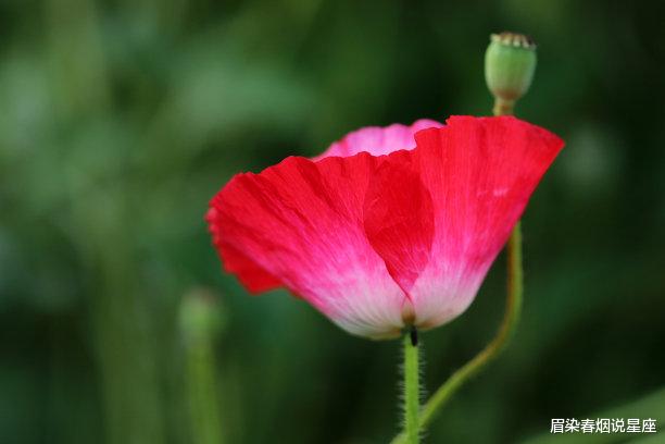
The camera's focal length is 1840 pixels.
Judging by the image, how wide do you think the green seed pod located at 510,65 is, in centimetres? A rough figure will do. Tell me briefly.
My estimate is 1 cm.
How far does the red poppy flower extend at its longest, in centimetres? A rough figure will do. Tell me briefly.
Roughly 7 cm.
how long is the red petal located at 474,201 actually, not in the image
I need it in centimetres. A rough figure will do. Tell me briefly.
It comes to about 4 cm.
